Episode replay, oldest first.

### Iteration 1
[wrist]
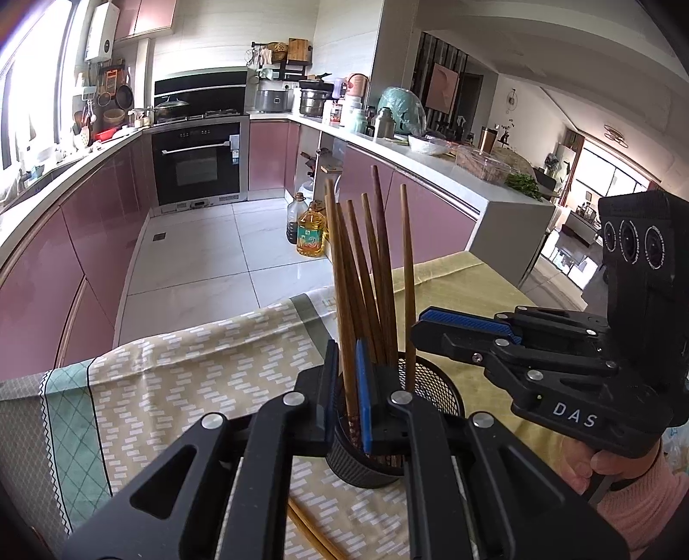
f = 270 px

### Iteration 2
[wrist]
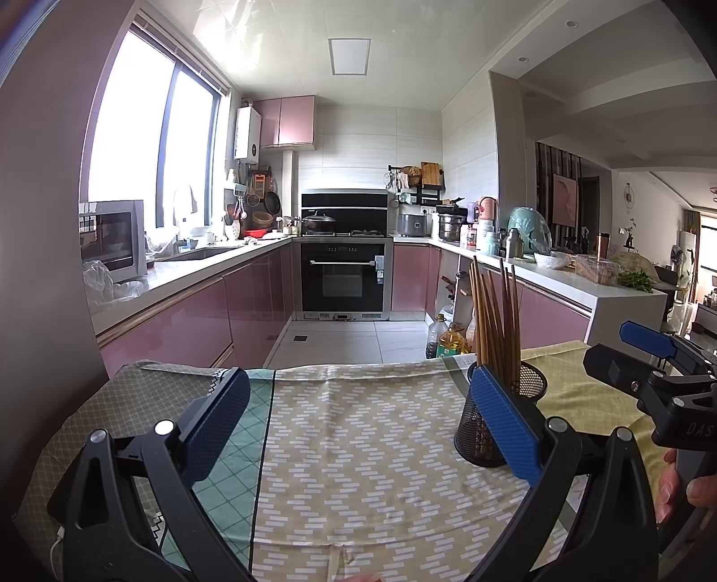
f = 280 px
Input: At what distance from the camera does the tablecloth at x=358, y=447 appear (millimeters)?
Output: 273mm
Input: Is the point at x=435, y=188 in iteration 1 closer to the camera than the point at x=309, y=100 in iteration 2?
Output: Yes
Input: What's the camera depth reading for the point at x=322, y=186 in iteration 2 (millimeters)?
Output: 2772mm
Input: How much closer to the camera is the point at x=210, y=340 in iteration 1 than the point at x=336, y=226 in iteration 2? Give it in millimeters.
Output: 2415mm
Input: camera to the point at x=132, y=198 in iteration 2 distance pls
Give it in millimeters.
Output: 1068mm
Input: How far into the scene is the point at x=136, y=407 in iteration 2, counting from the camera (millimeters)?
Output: 262mm
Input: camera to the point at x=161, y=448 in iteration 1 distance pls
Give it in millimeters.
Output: 157mm
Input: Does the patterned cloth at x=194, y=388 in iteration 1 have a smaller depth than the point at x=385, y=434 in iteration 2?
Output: Yes
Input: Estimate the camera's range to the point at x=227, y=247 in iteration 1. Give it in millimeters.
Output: 1628mm
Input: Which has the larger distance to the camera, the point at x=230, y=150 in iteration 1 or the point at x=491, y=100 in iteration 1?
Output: The point at x=491, y=100 in iteration 1
